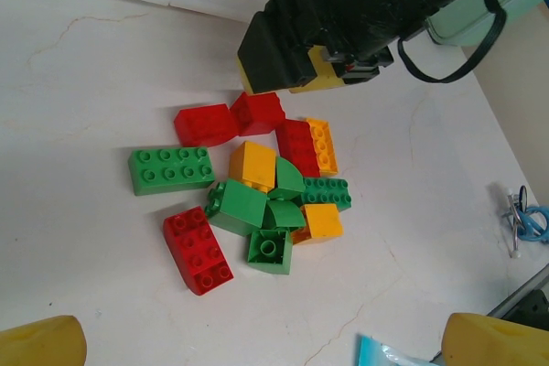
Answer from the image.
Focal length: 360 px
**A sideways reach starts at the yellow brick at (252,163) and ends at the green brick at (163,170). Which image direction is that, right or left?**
left

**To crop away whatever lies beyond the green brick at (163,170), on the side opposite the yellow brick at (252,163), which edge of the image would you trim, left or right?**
left

